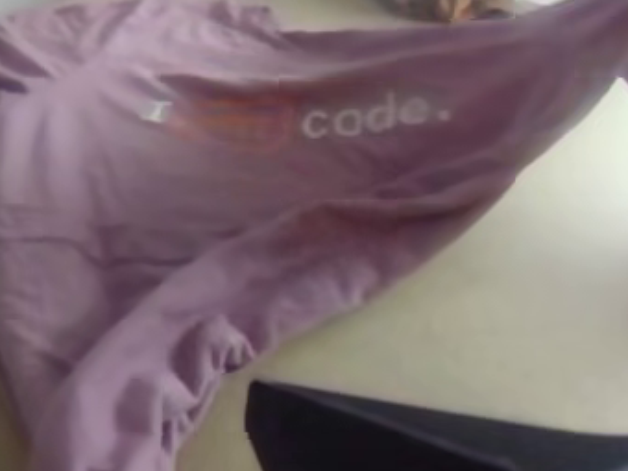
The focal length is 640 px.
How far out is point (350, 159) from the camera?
42.6cm

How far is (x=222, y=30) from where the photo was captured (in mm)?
561

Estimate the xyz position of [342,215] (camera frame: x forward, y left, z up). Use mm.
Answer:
(379, -17, 12)

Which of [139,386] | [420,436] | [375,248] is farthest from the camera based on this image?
[375,248]

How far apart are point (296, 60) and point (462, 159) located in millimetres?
190

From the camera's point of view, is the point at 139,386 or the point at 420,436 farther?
the point at 139,386

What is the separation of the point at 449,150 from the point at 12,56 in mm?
351

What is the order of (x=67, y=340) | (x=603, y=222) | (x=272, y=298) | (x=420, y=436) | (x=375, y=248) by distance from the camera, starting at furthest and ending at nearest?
1. (x=603, y=222)
2. (x=375, y=248)
3. (x=272, y=298)
4. (x=67, y=340)
5. (x=420, y=436)

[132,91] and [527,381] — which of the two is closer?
[527,381]

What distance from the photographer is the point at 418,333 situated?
1.152 feet

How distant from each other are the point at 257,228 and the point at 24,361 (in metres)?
0.152

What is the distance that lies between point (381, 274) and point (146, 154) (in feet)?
0.555

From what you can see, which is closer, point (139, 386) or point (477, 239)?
point (139, 386)

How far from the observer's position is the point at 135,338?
10.54 inches

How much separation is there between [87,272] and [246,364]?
0.101 meters

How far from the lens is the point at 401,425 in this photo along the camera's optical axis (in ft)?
0.252

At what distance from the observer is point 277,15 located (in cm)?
60.0

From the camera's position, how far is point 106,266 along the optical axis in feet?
1.092

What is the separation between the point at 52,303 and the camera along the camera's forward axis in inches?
12.23

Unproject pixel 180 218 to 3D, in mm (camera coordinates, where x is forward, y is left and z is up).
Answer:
(368, 78, 10)

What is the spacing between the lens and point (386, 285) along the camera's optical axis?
370mm

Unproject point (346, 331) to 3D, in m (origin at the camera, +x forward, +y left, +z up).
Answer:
(0.342, -0.019, -0.050)

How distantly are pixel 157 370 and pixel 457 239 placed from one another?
22.7 centimetres
